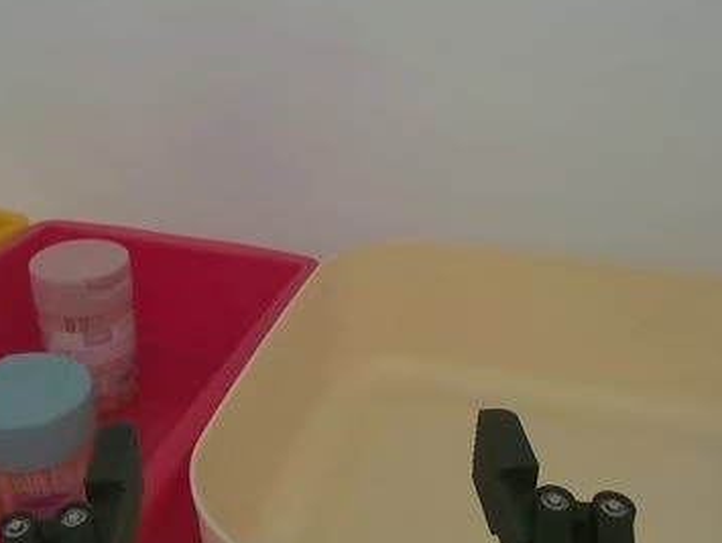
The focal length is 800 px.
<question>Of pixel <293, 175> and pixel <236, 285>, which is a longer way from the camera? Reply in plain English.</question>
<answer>Pixel <293, 175> is the farther one.</answer>
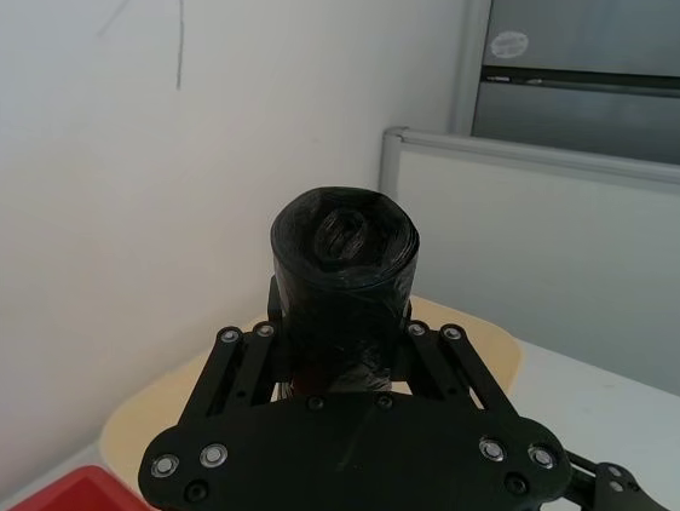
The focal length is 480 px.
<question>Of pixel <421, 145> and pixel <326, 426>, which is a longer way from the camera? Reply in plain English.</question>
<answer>Pixel <421, 145> is the farther one.</answer>
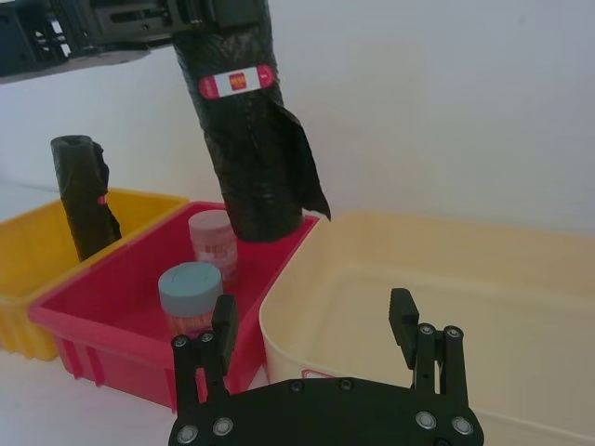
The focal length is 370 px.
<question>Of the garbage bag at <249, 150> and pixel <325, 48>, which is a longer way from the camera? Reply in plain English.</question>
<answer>Pixel <325, 48> is the farther one.</answer>
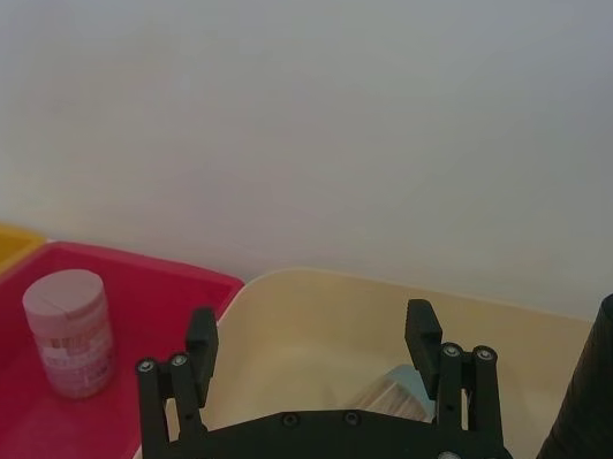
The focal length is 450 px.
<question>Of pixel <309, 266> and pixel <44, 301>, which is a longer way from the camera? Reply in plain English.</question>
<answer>Pixel <309, 266> is the farther one.</answer>
